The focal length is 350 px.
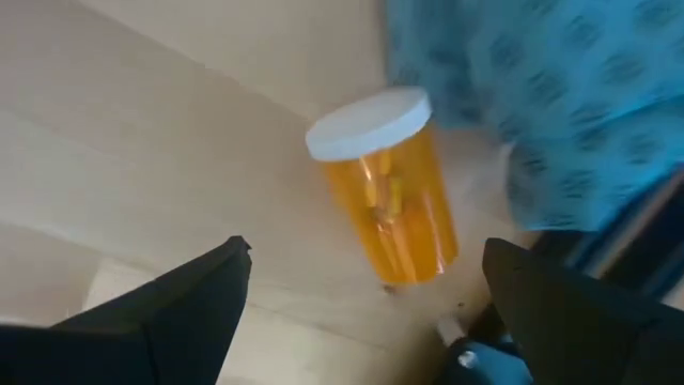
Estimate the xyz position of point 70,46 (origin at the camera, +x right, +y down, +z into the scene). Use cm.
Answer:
(-9.6, -5.2, 12.3)

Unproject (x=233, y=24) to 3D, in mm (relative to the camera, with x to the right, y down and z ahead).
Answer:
(-39, -62, 128)

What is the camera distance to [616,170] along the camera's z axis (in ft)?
0.405

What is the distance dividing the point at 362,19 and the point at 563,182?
99 mm

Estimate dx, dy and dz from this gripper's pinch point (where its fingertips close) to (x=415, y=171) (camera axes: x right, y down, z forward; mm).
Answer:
(20, -27, 32)

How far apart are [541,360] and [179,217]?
0.452ft

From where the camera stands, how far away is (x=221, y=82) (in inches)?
5.27

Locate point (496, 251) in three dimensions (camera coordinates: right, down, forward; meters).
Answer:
(0.044, 0.017, 0.097)

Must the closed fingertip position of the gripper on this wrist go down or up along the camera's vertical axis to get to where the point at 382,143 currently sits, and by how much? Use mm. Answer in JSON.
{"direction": "up", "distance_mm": 37}

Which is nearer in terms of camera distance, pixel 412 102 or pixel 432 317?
pixel 412 102

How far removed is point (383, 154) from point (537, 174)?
0.204 feet

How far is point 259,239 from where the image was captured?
15.7 cm

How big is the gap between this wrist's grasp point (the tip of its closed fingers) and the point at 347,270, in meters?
0.062

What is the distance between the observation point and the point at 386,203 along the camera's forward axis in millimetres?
144

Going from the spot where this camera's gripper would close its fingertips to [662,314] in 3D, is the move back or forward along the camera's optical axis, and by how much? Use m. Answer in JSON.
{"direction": "back", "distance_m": 0.051}

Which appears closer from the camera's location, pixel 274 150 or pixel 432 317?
pixel 274 150

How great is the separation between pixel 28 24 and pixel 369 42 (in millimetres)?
120

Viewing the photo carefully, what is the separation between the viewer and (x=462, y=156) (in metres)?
0.156

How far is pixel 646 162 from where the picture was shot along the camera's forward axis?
0.396 feet

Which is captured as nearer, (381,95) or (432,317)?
(381,95)

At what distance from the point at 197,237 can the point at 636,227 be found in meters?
0.210

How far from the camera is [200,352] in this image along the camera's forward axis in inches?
2.90

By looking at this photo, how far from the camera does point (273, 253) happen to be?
0.160 metres

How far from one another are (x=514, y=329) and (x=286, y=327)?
4.60 inches

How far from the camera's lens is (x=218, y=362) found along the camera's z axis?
0.270ft
